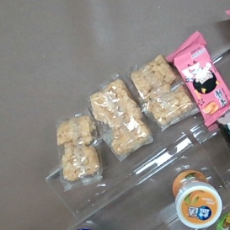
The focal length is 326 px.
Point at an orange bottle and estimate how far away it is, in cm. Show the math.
Location: (196, 200)
Endpoints: (175, 203), (219, 194)
Apparent size = sqrt((219 - 175)^2 + (203 - 194)^2) = 45 px
Actual size: about 5.3 cm
Depth = focal length * actual size / apparent size = 326 * 5.3 / 45 = 38.4 cm
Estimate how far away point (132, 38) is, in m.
0.51
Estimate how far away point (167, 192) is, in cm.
55.8
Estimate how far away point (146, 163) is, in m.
0.55
